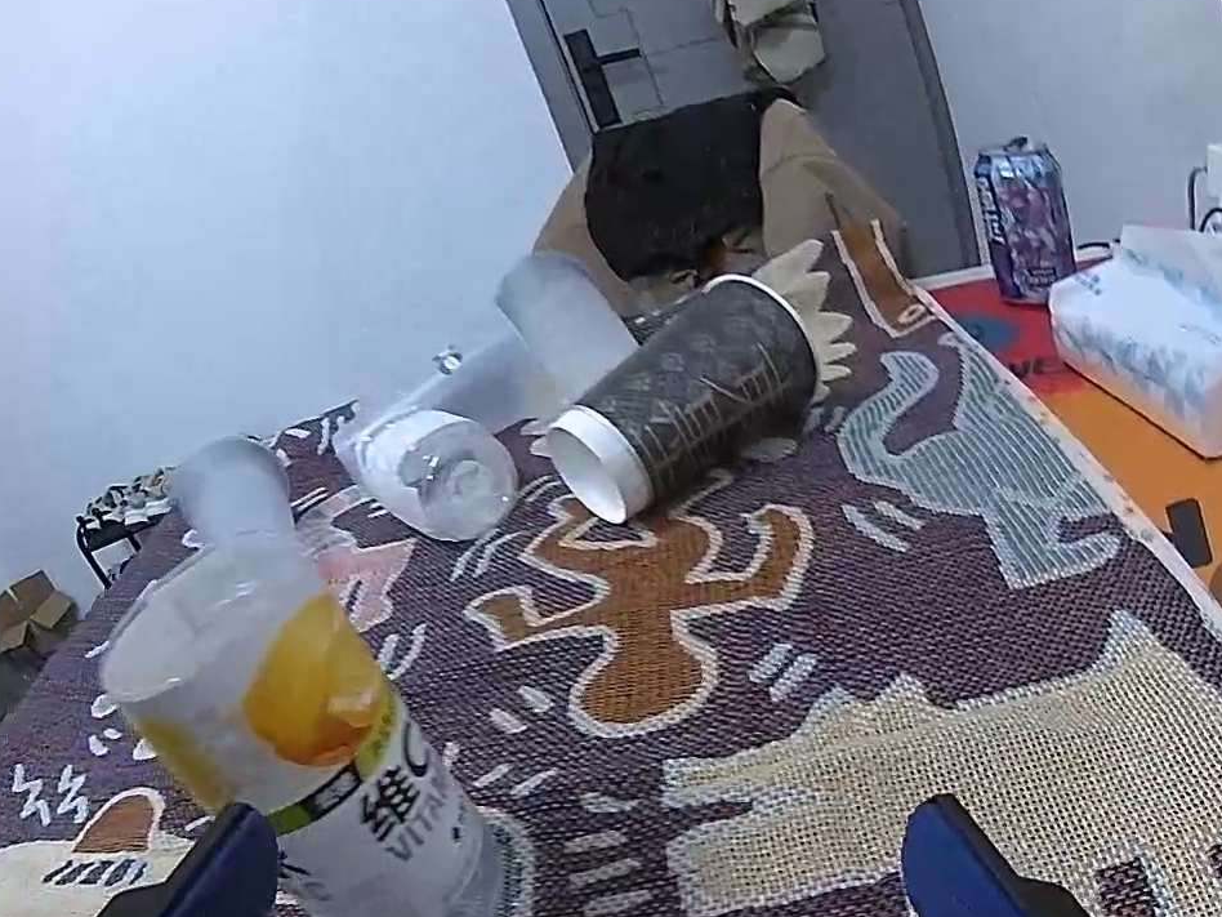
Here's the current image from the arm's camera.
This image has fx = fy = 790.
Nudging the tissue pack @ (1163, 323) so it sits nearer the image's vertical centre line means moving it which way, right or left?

left

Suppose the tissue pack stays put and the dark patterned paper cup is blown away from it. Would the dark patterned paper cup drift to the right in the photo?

no

